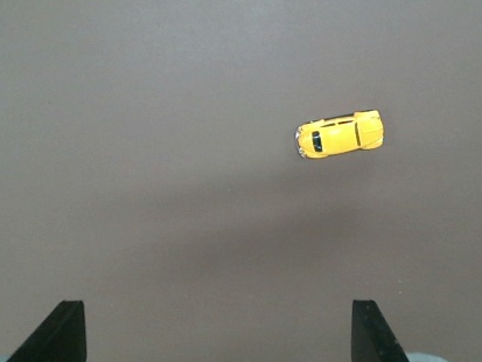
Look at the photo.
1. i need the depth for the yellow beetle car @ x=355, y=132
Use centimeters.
About 54.8 cm from the camera.
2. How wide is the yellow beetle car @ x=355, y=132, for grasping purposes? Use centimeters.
Roughly 4.3 cm.
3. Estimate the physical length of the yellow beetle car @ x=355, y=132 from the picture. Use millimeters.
Looks like 108 mm.
